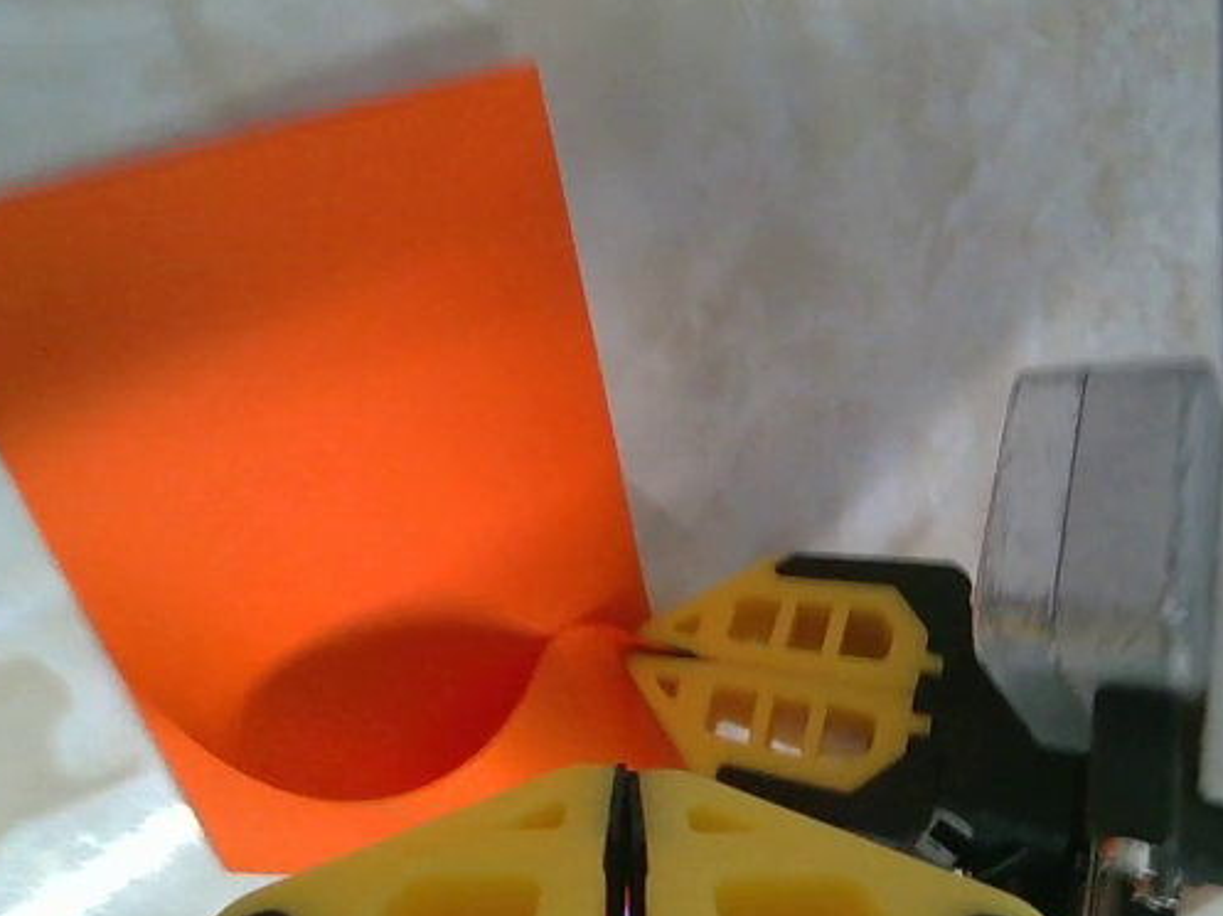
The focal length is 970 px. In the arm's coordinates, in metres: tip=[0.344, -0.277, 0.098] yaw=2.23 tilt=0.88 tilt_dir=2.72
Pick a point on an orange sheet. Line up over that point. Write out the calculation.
Orange sheet: pixel (279, 368)
Spot straight below the gripper: (246, 653)
Gap right in the image ≈ 0.006 m
Gap up in the image ≈ 0.044 m
Image right, in the arm's axes = (cos(yaw), sin(yaw)) = (cos(2.23), sin(2.23)) = (-0.612, 0.790)
Image up, in the arm's axes = (-sin(yaw), cos(yaw)) = (-0.790, -0.612)
Move = gap right × image right + gap up × image up = 0.006 × (-0.612, 0.790) + 0.044 × (-0.790, -0.612) = (-0.038, -0.022) m
Goal = tip + move = (0.344, -0.277) + (-0.038, -0.022) = (0.306, -0.299) m
Distance to move = √((-0.038)² + (-0.022)²) = 0.044 m
Lined up before the move (within 0.02 m)? 0.044 ≥ 0.02, so no
